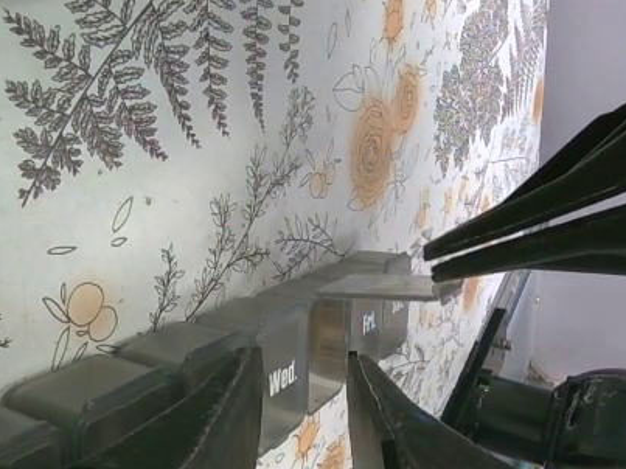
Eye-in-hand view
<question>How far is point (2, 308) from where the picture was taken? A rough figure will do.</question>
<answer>approx. 5 inches</answer>
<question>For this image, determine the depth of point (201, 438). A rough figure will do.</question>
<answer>approx. 3 inches</answer>
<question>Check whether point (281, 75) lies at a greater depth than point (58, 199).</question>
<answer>yep</answer>
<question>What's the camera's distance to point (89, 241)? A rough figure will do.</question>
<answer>approx. 5 inches</answer>
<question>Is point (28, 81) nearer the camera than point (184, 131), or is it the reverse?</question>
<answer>point (28, 81)</answer>
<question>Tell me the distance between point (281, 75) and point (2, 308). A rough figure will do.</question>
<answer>approx. 4 inches</answer>
